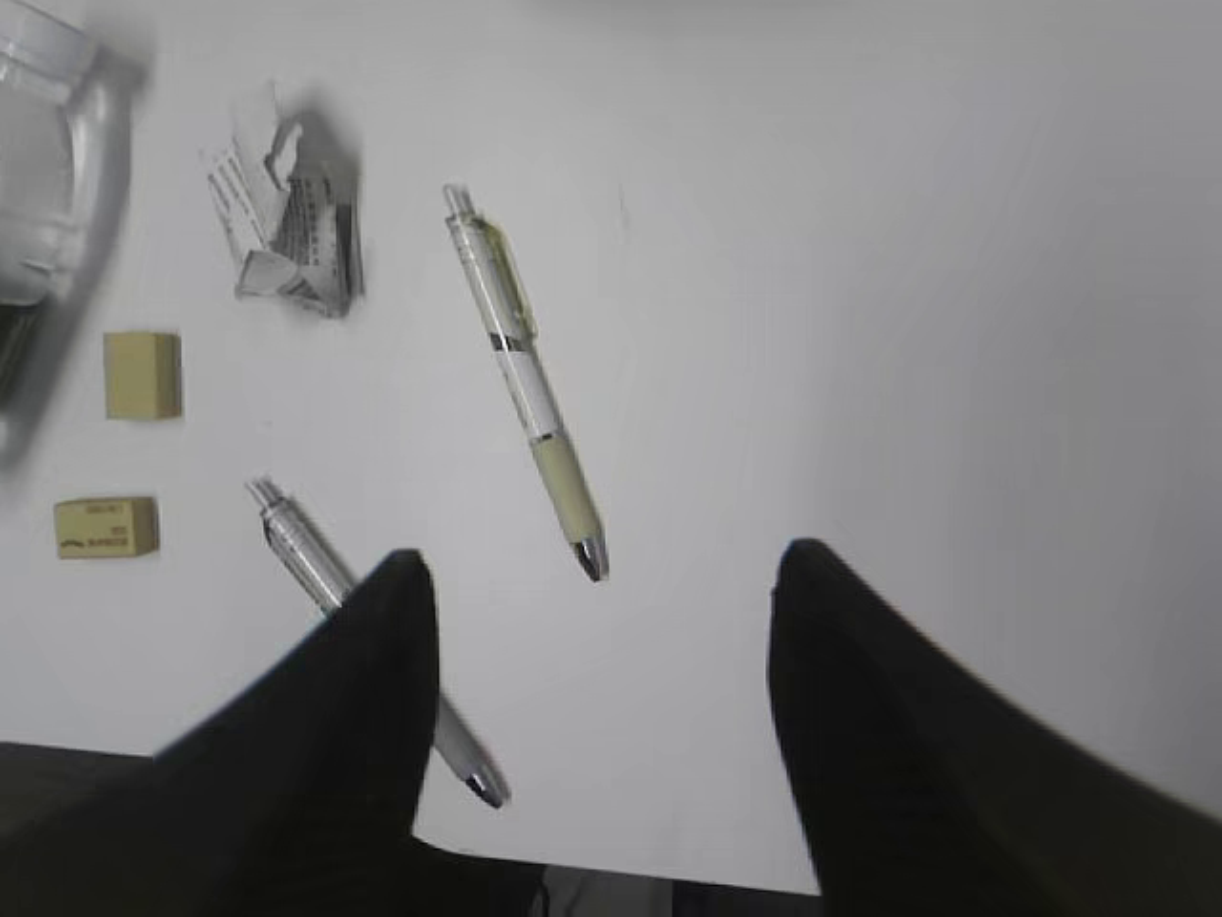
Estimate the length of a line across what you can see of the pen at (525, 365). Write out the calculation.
Actual size ≈ 14.5 cm
Endpoints: (458, 185), (605, 577)
Size in the image = √((605 − 458)² + (577 − 185)²) = 419 px
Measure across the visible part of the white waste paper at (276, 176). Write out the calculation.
Actual size ≈ 7.4 cm
Endpoints: (255, 91), (310, 308)
Size in the image = √((310 − 255)² + (308 − 91)²) = 224 px
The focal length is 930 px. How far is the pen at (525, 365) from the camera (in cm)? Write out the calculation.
Distance = focal length × actual size ÷ size in the image = 930 × 14.5 ÷ 419 = 32.2 cm
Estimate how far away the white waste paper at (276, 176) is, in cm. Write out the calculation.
Distance = focal length × actual size ÷ size in the image = 930 × 7.4 ÷ 224 = 30.7 cm
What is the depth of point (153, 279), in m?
0.35
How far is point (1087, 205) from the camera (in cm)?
29.6
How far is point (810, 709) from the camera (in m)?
0.10
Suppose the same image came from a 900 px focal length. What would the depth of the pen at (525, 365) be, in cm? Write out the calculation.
Distance = focal length × actual size ÷ size in the image = 900 × 14.5 ÷ 419 = 31.1 cm
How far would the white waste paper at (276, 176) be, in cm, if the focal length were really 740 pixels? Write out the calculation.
Distance = focal length × actual size ÷ size in the image = 740 × 7.4 ÷ 224 = 24.4 cm
